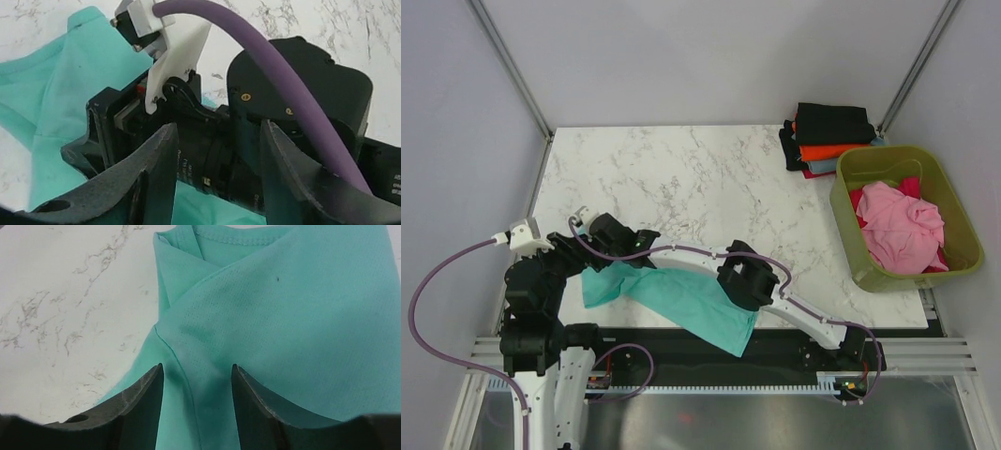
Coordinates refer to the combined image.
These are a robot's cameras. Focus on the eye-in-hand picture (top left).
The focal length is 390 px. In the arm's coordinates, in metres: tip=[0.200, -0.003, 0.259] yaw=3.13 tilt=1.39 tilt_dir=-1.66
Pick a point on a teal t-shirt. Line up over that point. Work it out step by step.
Teal t-shirt: at (29, 91)
Where the gripper would land: (112, 224)
Offset right in the picture ≈ -0.094 m
Offset up in the picture ≈ 0.116 m
Picture right, in the arm's axes = (cos(yaw), sin(yaw)) = (cos(3.13), sin(3.13)) = (-1.000, 0.012)
Picture up, in the arm's axes = (-sin(yaw), cos(yaw)) = (-0.012, -1.000)
Move = offset right × picture right + offset up × picture up = -0.094 × (-1.000, 0.012) + 0.116 × (-0.012, -1.000) = (0.093, -0.117) m
Goal = tip + move = (0.200, -0.003) + (0.093, -0.117) = (0.293, -0.120) m
Distance to move = √(0.093² + (-0.117)²) = 0.149 m
Lined up before the move (within 0.02 m)? 0.149 ≥ 0.02, so no
